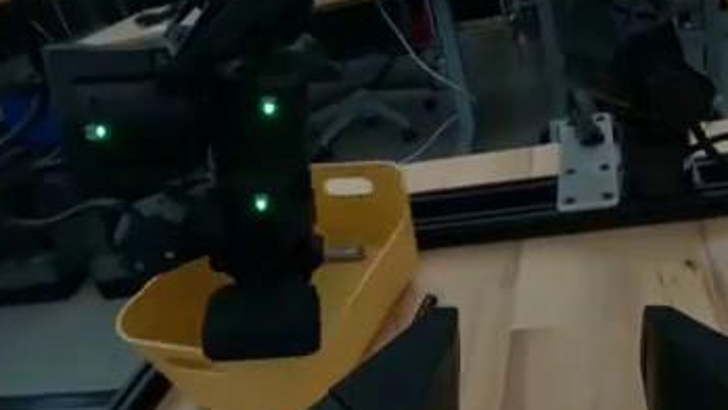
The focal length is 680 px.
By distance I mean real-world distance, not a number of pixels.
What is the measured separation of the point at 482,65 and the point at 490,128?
873 mm

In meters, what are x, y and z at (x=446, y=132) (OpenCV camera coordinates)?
(0.376, -0.322, 3.019)

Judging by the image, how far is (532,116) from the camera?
2829 mm

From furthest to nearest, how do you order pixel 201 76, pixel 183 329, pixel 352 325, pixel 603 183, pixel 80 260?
pixel 80 260
pixel 603 183
pixel 183 329
pixel 352 325
pixel 201 76

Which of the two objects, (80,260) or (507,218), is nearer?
(507,218)

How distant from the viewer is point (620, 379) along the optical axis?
0.377 metres

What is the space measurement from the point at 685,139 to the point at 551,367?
0.211m

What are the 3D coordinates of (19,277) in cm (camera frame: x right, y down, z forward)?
(-123.5, 26.7, 271.6)

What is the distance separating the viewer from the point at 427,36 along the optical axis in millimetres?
3133

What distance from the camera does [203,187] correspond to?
1.317ft

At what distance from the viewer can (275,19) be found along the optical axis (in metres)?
0.361

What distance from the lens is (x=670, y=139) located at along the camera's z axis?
1.570 feet

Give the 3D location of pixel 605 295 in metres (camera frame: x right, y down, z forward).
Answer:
(0.167, 0.063, 0.448)

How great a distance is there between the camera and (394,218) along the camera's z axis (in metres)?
0.543

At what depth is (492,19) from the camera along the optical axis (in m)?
3.620

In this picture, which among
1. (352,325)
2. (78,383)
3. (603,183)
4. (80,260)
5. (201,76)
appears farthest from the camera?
(80,260)

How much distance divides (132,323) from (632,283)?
1.087 ft

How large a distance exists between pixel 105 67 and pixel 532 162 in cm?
40.7

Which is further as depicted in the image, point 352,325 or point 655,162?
point 655,162

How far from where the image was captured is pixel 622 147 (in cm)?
51.3

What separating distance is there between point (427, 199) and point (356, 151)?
100.21 inches

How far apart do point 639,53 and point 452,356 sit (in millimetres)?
417
